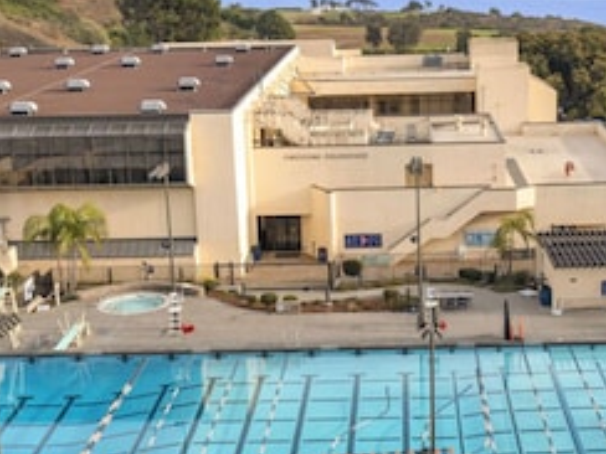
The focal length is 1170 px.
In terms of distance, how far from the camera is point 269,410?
3502 centimetres

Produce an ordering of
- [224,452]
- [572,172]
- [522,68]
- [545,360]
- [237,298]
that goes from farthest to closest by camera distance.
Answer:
[522,68] > [572,172] > [237,298] > [545,360] > [224,452]

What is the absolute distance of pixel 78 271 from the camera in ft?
158

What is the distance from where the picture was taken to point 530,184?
163 feet

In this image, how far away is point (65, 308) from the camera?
149 feet

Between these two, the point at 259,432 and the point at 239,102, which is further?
the point at 239,102

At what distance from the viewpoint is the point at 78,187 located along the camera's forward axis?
47.8m

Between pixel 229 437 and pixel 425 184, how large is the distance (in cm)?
1983

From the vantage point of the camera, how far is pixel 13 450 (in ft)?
110

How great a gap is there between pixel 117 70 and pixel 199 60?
242 inches

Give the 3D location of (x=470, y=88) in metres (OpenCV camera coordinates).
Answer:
(10.49, -8.68, 73.10)

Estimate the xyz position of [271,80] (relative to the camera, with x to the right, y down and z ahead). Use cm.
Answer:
(-155, -756, 6144)

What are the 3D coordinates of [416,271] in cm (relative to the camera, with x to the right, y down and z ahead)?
(471, 186, 4856)

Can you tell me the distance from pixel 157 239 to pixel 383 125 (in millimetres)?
19912

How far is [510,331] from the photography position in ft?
128

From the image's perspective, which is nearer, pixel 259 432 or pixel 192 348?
pixel 259 432

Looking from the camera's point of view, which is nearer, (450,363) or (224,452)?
(224,452)

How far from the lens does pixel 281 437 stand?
32.9 meters

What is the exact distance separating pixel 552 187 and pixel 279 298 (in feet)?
43.1

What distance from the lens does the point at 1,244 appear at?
47.2 m

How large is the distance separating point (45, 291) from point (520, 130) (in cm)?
3125

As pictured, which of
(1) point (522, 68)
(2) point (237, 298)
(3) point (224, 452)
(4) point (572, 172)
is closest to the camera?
(3) point (224, 452)

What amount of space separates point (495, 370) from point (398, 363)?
129 inches
